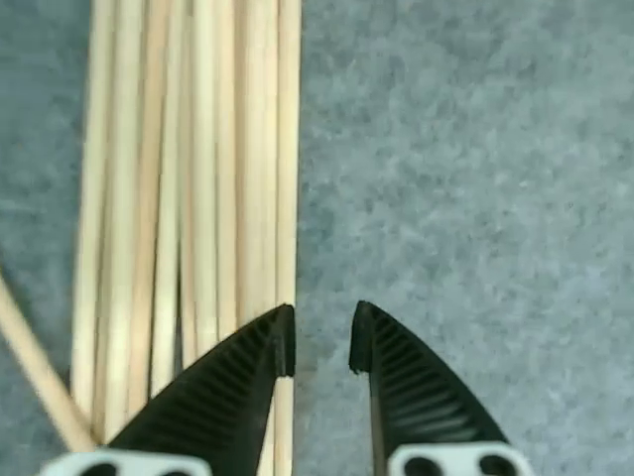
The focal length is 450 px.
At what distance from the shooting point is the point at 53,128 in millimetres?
121

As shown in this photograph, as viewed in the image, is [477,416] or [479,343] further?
[479,343]

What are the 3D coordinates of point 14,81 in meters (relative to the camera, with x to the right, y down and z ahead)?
(-0.079, -0.041, 0.118)

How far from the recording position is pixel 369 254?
0.438 feet

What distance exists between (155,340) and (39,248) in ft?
0.133

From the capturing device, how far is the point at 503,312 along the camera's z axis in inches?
5.52

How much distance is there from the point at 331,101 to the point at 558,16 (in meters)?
0.069

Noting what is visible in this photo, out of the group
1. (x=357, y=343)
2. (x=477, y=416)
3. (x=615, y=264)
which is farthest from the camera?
(x=615, y=264)

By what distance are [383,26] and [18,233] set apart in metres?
0.115

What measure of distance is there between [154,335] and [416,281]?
7.9 cm

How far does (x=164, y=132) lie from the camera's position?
12.2 centimetres

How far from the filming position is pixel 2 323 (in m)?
0.126

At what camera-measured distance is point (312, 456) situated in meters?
0.144

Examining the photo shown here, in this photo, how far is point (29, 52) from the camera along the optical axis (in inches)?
4.62

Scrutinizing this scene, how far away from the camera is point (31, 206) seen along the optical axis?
0.124 metres

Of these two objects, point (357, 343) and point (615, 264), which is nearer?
point (357, 343)

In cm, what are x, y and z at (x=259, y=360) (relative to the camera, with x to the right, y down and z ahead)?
(-1.3, 2.8, 10.2)

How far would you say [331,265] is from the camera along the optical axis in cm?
13.3

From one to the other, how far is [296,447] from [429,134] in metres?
0.105

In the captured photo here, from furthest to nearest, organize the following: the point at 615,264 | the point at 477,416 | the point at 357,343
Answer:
1. the point at 615,264
2. the point at 357,343
3. the point at 477,416

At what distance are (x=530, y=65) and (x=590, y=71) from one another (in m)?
0.019

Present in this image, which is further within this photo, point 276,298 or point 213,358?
point 276,298

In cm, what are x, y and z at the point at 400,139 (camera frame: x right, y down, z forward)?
(2.4, -2.8, 12.8)
